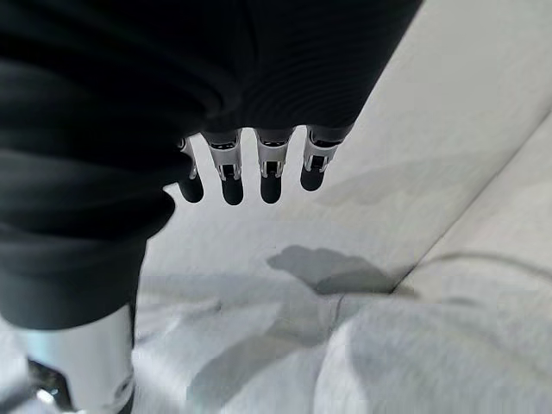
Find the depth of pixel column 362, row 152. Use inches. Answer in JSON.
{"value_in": 10.6}
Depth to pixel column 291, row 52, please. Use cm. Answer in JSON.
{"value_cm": 6.5}
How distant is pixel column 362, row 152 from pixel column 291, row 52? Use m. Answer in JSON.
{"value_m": 0.227}
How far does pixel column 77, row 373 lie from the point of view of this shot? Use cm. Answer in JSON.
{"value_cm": 8.4}
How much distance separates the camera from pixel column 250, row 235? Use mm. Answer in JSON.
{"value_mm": 292}
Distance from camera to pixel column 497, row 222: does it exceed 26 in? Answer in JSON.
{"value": false}
